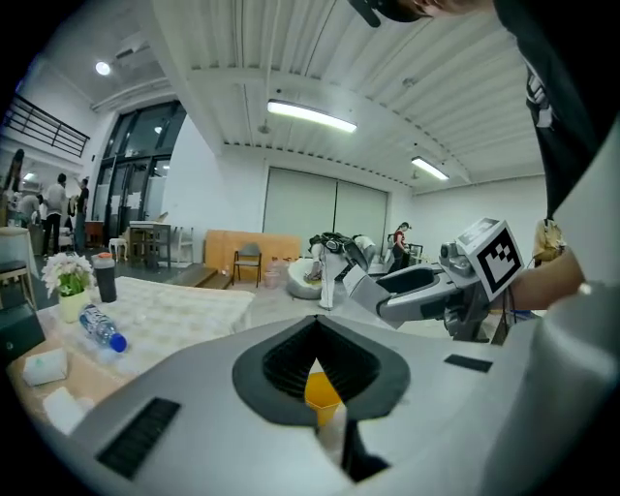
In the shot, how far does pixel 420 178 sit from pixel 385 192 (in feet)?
3.647

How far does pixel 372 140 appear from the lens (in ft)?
7.380

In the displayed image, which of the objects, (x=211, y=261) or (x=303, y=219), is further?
(x=303, y=219)

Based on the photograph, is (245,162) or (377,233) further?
(377,233)

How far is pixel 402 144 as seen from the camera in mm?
2130

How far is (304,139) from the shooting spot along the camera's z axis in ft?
8.162

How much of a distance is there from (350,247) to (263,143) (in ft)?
8.993

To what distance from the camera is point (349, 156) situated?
9.697 feet

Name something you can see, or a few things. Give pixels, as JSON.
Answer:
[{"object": "bin", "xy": [321, 389]}]

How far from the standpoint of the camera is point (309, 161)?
3.156 meters

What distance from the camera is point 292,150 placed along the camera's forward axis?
9.578 feet

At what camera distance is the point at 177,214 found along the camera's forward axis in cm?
244.2

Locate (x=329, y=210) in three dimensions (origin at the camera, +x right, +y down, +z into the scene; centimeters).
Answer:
(44.6, -79.6, 363.5)

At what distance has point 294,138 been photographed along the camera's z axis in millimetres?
2441

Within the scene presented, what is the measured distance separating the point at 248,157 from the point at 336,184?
2.224 metres

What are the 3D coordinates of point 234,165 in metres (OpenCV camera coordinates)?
(-1.670, -1.666, 2.741)

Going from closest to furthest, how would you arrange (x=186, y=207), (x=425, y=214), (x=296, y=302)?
(x=296, y=302) → (x=186, y=207) → (x=425, y=214)

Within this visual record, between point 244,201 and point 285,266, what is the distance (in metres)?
1.624
